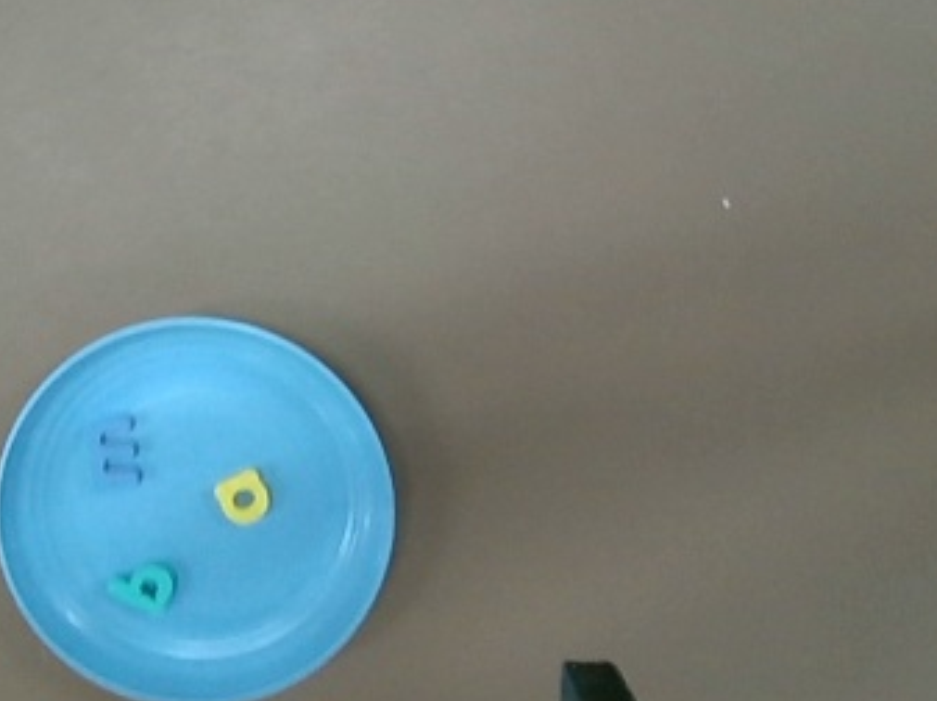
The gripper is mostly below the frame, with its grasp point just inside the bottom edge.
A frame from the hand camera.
* **tool tip to the blue plate at (284,607):** 405 millimetres
